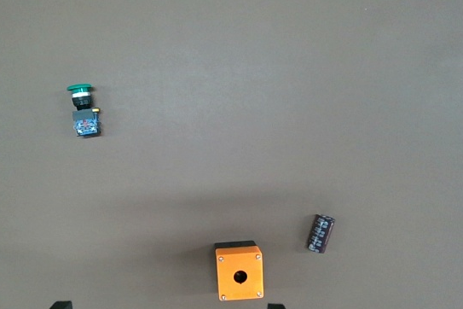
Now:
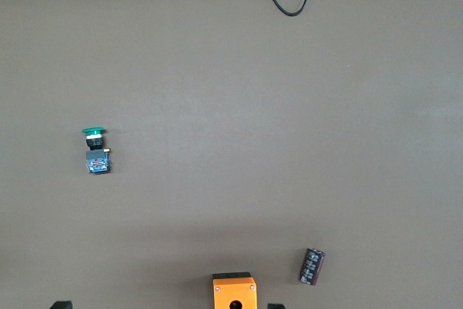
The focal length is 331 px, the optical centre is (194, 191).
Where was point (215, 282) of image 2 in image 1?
[218, 251]
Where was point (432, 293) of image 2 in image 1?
[446, 258]
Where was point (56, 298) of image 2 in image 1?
[49, 272]
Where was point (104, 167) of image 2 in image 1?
[93, 129]
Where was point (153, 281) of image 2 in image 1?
[151, 252]
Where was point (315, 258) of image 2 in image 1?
[325, 224]
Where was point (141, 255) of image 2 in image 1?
[138, 225]
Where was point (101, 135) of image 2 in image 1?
[89, 93]
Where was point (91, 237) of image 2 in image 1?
[83, 207]
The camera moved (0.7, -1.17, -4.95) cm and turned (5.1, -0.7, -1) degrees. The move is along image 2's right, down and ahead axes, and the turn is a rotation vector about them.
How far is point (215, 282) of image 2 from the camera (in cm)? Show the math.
Match in image 1: (218, 251)
Lens distortion: small
Corrected for the turn = (218, 251) rotated by (-5.1, 0.7, 1) degrees = (221, 283)
Disparity in x = 221 - 215 = 6 px, too small to triangulate
Depth ~ 57.7 cm
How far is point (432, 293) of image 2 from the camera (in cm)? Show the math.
Match in image 1: (446, 258)
Lens distortion: small
Corrected for the turn = (446, 258) rotated by (-5.1, 0.7, 1) degrees = (457, 295)
Disparity in x = 457 - 432 = 25 px
Pixels from centre = 457 - 194 = 263 px
Depth = (focal length * move right - pixels from centre * move ahead) / disparity = (331 * 0.7 - 263 * (-4.95)) / 25 = (231.7 - (-1301.85)) / 25 = 1533.55 / 25 = 61.3 cm
